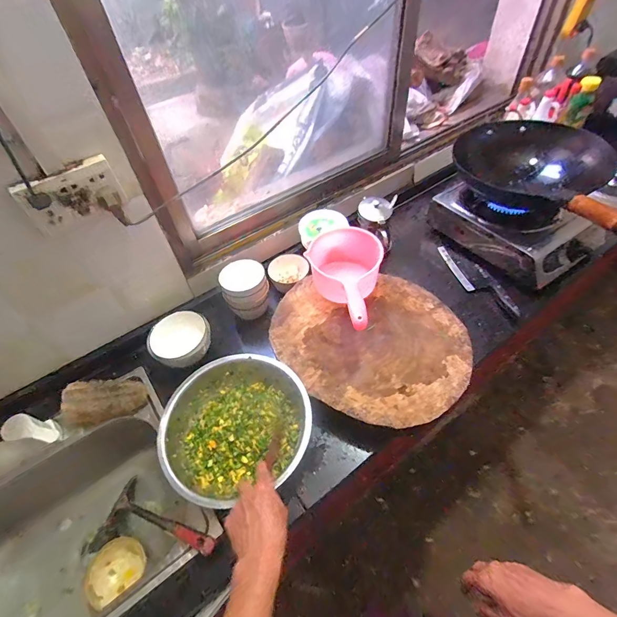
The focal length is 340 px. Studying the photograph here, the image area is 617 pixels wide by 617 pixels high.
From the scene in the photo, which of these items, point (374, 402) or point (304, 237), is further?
point (304, 237)

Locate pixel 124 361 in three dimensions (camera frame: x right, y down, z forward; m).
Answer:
(-0.439, 0.127, 0.820)

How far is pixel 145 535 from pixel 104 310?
0.49 m

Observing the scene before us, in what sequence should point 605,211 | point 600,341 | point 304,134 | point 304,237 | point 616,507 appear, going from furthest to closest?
1. point 600,341
2. point 616,507
3. point 304,134
4. point 304,237
5. point 605,211

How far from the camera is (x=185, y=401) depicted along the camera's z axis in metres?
0.71

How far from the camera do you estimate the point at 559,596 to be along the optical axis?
398 mm

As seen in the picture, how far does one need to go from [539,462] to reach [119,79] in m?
1.65

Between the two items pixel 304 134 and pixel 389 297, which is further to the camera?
pixel 304 134

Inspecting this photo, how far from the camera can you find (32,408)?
2.454 feet

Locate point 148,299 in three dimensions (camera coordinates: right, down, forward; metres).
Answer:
(-0.376, -0.020, 0.809)

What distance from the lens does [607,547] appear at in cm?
109.6

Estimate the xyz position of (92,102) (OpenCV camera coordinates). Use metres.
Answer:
(-0.333, -0.318, 0.530)

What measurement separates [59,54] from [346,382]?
0.68m

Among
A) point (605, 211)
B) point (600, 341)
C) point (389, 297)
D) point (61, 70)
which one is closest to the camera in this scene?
point (61, 70)

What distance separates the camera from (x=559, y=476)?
4.068ft

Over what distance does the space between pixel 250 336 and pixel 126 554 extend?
516 millimetres

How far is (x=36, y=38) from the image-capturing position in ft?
1.49

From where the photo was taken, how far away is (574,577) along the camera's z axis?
3.550ft

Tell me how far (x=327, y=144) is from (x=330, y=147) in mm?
14

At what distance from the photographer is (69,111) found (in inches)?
20.53

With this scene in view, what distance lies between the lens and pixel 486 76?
3.880 ft

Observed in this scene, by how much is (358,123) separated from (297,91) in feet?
0.71

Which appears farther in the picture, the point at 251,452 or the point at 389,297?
the point at 389,297
